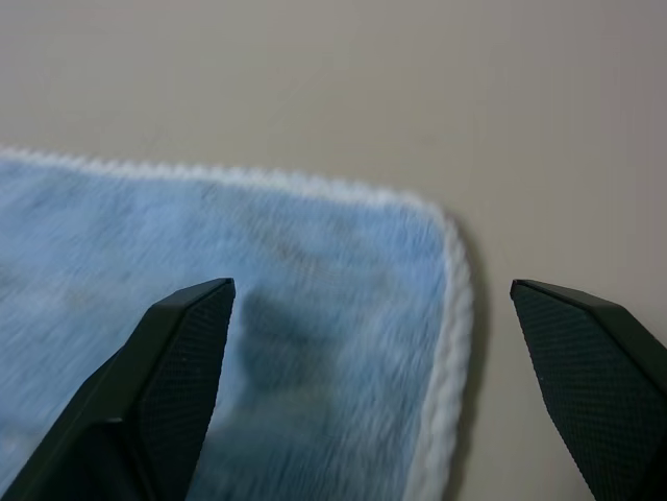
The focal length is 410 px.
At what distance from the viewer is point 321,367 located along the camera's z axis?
0.324ft

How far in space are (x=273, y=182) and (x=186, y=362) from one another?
8.0 cm

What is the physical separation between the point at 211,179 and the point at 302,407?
8.6 cm

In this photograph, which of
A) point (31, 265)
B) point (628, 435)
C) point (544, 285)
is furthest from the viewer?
point (31, 265)

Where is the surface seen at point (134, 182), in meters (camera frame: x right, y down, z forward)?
(-0.070, -0.025, 0.148)

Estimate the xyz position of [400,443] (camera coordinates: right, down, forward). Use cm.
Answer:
(1.6, 4.2, 8.8)

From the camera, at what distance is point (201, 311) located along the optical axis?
8.0 cm

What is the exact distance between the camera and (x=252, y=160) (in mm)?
146

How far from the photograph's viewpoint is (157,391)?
6.2cm

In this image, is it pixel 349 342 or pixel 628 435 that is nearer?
pixel 628 435

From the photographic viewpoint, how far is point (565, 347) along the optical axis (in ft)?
0.259

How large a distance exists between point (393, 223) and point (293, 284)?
35mm

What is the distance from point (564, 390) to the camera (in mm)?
79

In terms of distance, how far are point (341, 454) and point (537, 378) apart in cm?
4.9

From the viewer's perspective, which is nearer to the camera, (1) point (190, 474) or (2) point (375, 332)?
(1) point (190, 474)

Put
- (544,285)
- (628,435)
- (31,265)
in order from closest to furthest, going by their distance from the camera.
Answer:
(628,435) < (544,285) < (31,265)

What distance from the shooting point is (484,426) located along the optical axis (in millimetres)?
92

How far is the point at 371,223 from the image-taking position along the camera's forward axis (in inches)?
4.88

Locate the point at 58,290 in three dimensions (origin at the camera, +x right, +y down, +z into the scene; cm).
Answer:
(-7.9, 1.2, 11.9)

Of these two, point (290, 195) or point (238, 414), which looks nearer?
point (238, 414)

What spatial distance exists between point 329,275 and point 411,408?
0.133ft

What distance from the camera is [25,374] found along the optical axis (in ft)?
0.330

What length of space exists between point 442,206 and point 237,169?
0.233 ft
